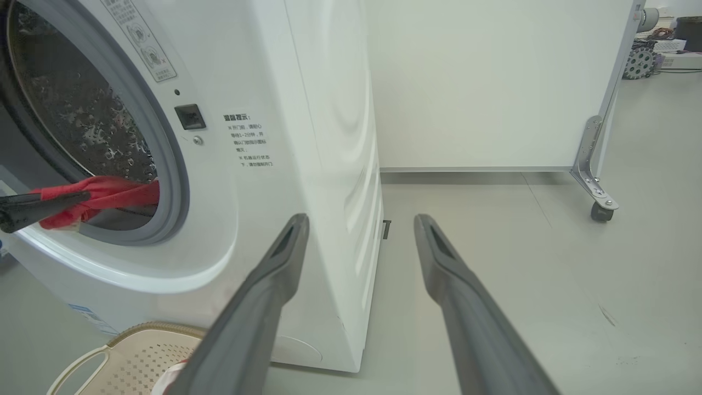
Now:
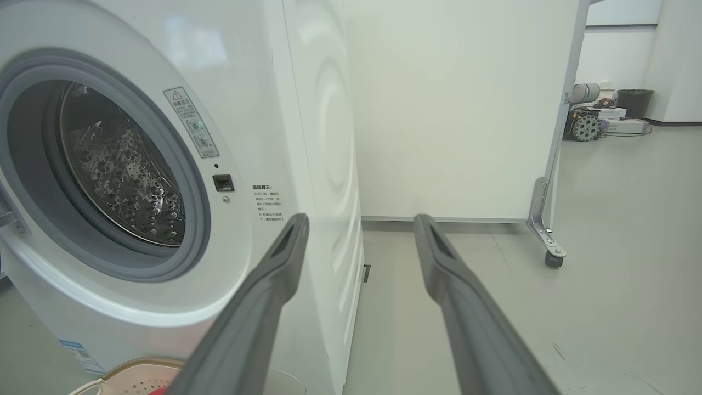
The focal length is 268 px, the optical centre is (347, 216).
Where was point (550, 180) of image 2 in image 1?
[605, 120]
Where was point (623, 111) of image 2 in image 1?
[682, 42]
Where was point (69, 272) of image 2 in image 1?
[56, 236]
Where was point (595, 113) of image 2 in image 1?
[651, 45]
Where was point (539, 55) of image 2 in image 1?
out of view
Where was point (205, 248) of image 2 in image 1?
[188, 205]
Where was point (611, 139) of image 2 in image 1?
[665, 76]
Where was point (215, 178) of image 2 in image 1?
[178, 110]
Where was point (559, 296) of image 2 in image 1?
[606, 254]
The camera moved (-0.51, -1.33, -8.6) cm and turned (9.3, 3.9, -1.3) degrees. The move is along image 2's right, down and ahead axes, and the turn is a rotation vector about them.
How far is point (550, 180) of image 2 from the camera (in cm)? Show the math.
Match in image 1: (605, 120)
Lens distortion: too large to triangulate
Depth ~ 90.0 cm
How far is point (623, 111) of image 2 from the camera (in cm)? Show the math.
Match in image 1: (682, 42)
Lens distortion: too large to triangulate
Depth ~ 238.7 cm
